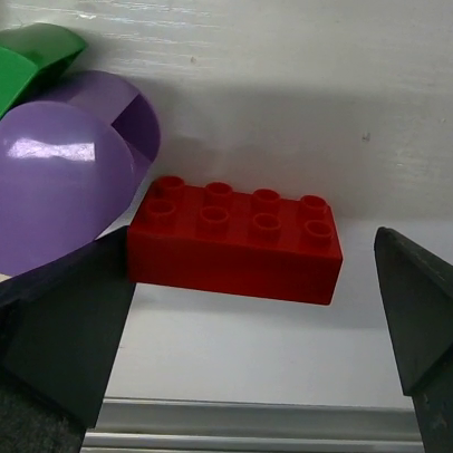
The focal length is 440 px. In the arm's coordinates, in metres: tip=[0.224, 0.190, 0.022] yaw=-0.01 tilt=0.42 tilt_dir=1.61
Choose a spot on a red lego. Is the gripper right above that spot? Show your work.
Red lego: pixel (212, 238)
Spot straight below the gripper: (255, 238)
Gap right in the image ≈ -0.010 m
Gap up in the image ≈ 0.013 m
Image right, in the arm's axes = (cos(yaw), sin(yaw)) = (cos(-0.01), sin(-0.01)) = (1.000, -0.010)
Image up, in the arm's axes = (-sin(yaw), cos(yaw)) = (0.010, 1.000)
Move = gap right * image right + gap up * image up = -0.010 * (1.000, -0.010) + 0.013 * (0.010, 1.000) = (-0.010, 0.013) m
Target = tip + move = (0.224, 0.190) + (-0.010, 0.013) = (0.214, 0.203) m
Length of the move = sqrt((-0.010)^2 + 0.013^2) = 0.016 m
Lined up (within 0.02 m)? 0.016 < 0.02, so yes
